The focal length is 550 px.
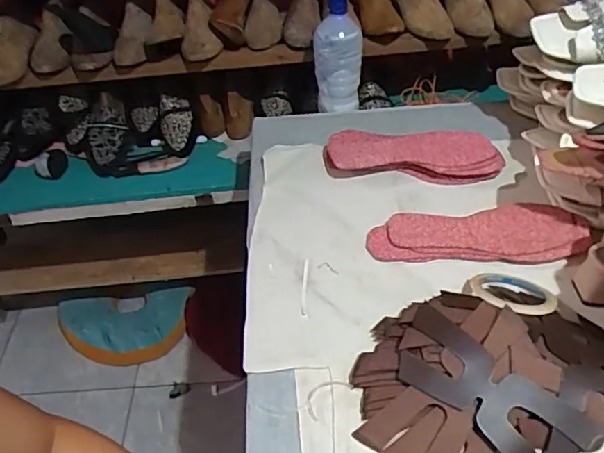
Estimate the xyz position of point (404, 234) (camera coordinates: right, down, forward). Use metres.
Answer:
(0.138, 0.011, 0.748)

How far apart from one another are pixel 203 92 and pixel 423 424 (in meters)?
0.873

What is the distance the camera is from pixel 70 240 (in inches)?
62.35

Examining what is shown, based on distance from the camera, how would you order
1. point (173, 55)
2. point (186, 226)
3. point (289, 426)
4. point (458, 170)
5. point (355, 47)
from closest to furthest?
point (289, 426) < point (458, 170) < point (355, 47) < point (173, 55) < point (186, 226)

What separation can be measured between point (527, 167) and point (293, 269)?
405 millimetres

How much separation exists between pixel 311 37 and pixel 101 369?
1.087 metres

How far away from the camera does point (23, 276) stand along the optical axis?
1533mm

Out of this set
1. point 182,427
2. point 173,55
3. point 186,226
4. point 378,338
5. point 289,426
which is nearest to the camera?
point 289,426

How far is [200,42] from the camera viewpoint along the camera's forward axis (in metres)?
1.074

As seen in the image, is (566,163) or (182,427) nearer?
(566,163)

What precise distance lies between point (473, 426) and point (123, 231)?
1.275 m

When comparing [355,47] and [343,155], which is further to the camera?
[355,47]

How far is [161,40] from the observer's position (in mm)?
1052

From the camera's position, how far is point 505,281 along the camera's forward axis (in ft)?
2.317

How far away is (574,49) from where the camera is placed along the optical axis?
768 millimetres

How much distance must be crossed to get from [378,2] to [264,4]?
23.3 cm

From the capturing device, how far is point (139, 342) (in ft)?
5.138

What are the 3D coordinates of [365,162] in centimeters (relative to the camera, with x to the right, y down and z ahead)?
(9.9, -9.9, 86.0)

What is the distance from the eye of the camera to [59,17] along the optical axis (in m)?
1.104

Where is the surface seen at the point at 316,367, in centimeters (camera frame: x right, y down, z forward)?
(1.7, 16.1, 63.4)

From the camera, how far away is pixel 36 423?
1.257 feet

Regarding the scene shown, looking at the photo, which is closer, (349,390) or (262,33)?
(349,390)

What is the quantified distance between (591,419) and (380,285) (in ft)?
0.900
